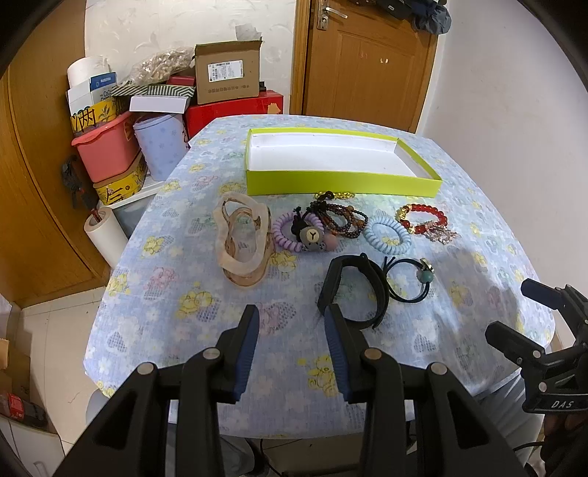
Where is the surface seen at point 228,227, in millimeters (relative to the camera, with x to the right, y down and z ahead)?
(-50, -19, 177)

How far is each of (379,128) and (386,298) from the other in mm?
497

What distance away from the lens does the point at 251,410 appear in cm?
11.6

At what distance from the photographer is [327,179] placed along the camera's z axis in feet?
0.818

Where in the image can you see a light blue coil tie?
[369, 235]

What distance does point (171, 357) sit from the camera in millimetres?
134

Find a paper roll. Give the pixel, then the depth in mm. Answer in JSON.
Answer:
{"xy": [103, 235], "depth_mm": 593}

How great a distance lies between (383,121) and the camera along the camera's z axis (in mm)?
1114

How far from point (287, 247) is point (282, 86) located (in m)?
1.004

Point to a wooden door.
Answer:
(364,62)

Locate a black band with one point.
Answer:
[368, 290]

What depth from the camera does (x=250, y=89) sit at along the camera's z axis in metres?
0.697

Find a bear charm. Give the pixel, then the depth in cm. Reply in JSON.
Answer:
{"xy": [311, 237], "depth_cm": 19.3}

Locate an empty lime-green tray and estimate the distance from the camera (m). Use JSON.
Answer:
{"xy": [342, 182], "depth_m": 0.254}

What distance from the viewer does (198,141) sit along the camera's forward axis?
371 millimetres

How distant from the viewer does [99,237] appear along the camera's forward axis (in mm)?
587

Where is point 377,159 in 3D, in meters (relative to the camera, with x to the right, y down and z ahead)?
(0.149, -0.159, 0.345)

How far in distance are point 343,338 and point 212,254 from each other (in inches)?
5.94

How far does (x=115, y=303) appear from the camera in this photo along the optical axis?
0.506ft

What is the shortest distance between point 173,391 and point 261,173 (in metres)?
0.219

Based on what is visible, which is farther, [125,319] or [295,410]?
[125,319]

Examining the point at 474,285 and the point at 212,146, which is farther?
the point at 212,146

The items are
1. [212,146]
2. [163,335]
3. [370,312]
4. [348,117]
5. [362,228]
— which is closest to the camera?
[163,335]
